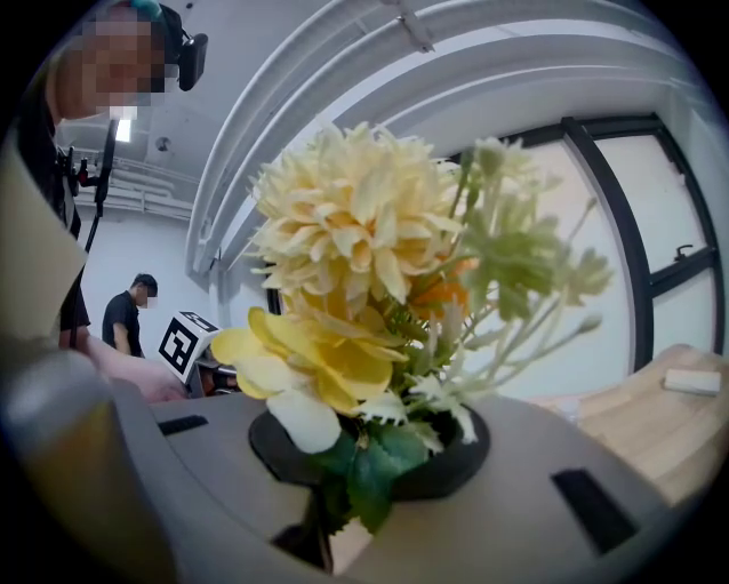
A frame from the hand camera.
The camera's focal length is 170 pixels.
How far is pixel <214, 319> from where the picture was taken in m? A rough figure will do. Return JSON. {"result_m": 1.7}
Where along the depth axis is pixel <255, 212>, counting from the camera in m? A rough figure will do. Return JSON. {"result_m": 1.2}
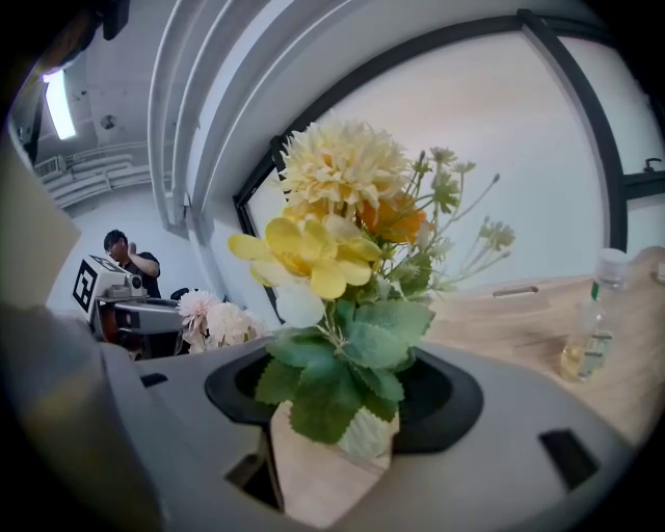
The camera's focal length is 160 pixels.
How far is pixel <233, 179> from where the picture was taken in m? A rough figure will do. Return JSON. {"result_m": 1.2}
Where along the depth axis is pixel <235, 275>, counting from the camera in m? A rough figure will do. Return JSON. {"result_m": 1.5}
